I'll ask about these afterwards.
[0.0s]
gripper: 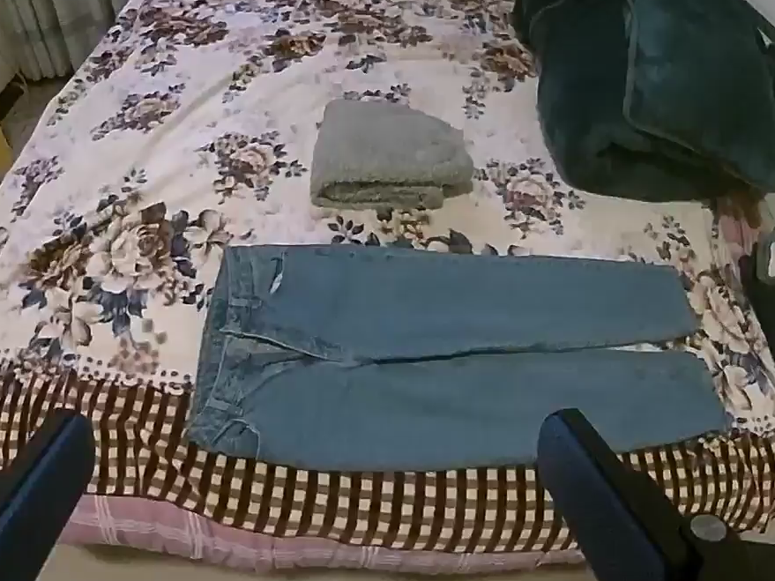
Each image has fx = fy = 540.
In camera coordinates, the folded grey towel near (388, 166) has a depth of 95.2 cm.
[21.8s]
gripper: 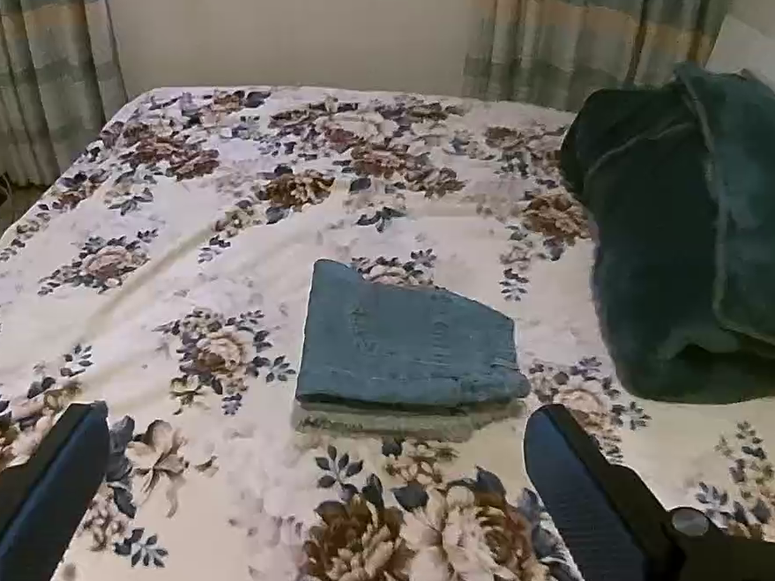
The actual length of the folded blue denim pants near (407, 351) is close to 28.9 cm.
